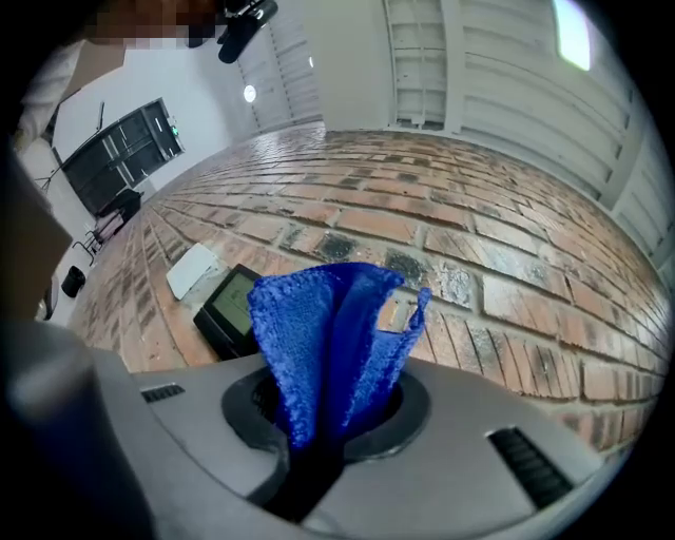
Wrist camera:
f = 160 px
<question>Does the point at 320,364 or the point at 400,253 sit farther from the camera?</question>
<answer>the point at 400,253</answer>
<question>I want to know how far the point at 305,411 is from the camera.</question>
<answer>6.1 cm</answer>
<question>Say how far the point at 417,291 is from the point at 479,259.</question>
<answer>10.1 cm</answer>
